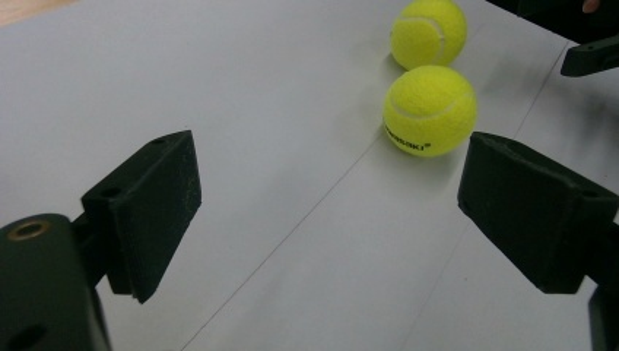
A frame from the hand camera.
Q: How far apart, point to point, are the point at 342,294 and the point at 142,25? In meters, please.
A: About 0.289 m apart.
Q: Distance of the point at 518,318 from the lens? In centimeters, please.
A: The point at 518,318 sits about 20.0 cm away.
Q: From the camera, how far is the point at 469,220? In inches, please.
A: About 9.2 in from the camera.
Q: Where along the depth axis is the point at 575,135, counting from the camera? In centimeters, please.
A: It's about 30.5 cm away.
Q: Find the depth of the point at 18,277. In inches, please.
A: It's roughly 2.0 in from the lens.
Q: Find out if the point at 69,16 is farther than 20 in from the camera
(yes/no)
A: No.
